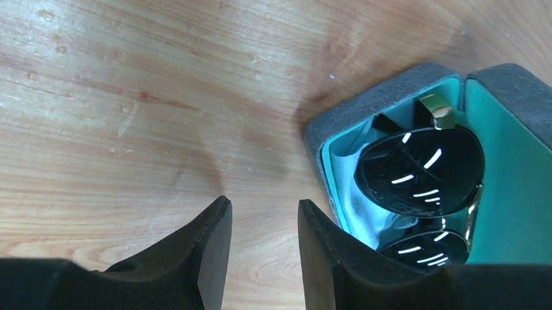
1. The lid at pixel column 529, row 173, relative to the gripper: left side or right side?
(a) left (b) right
(b) right
